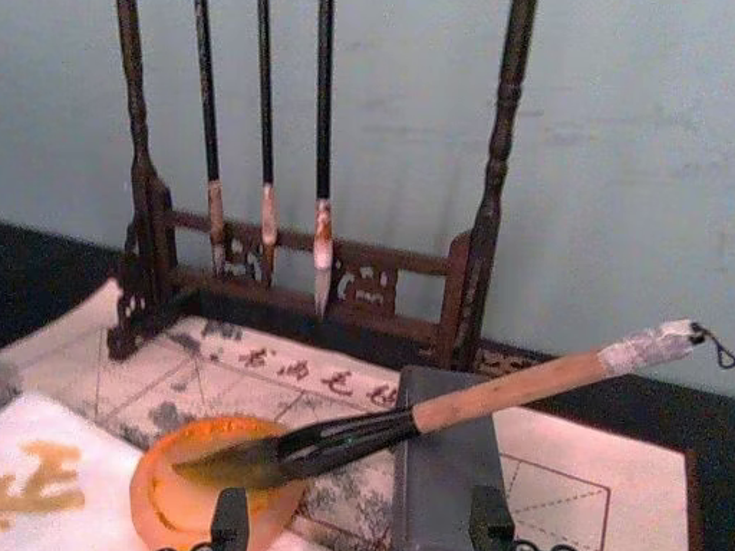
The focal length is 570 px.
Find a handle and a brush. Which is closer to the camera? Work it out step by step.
Handle: pixel (671, 340), depth ≈ 20.8 cm
Brush: pixel (269, 462), depth ≈ 28.9 cm
Depths: 20.8 < 28.9
Answer: handle
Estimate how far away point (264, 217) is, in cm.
37.3
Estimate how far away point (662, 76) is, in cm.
35.2
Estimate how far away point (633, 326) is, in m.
0.425
